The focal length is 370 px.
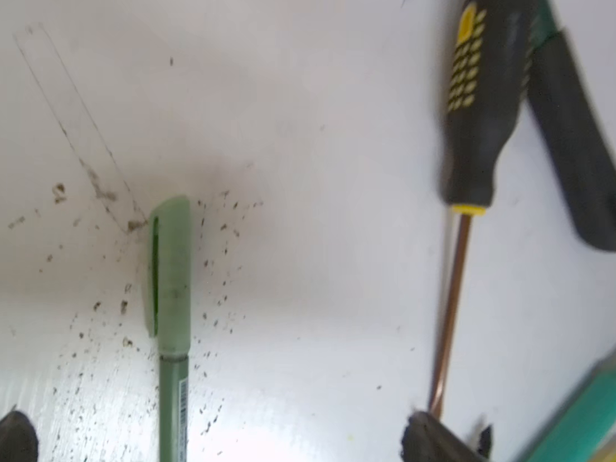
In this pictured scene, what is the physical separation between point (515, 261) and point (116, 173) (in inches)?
7.67

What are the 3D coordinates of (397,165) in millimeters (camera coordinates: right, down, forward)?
(39, -28, 187)

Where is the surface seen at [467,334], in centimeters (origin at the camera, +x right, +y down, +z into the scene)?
(7.3, 4.7, 20.4)

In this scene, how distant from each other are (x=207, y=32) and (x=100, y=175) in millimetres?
72

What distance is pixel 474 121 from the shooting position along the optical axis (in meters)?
0.178

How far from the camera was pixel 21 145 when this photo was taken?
0.397 feet

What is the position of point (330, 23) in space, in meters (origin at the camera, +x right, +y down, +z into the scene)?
(0.009, -0.087, 0.172)

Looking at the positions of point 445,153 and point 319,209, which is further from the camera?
point 445,153

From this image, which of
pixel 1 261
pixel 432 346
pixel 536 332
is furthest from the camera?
pixel 536 332

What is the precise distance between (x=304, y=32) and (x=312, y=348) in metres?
0.131

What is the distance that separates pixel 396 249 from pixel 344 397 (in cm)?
6.7

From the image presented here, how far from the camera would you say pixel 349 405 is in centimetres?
17.9

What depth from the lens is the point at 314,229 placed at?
171 millimetres

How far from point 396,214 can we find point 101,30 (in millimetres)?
148

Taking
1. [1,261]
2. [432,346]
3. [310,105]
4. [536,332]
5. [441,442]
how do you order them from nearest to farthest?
[441,442]
[1,261]
[310,105]
[432,346]
[536,332]

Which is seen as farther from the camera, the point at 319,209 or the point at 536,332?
the point at 536,332

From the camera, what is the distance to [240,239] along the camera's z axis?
0.516 feet

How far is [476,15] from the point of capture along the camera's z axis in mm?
179

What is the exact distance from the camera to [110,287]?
13.6 cm

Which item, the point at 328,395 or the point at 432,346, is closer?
the point at 328,395

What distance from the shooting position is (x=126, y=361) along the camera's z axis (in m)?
0.139

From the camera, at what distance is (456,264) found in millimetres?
191

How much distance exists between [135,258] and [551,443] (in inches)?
8.53
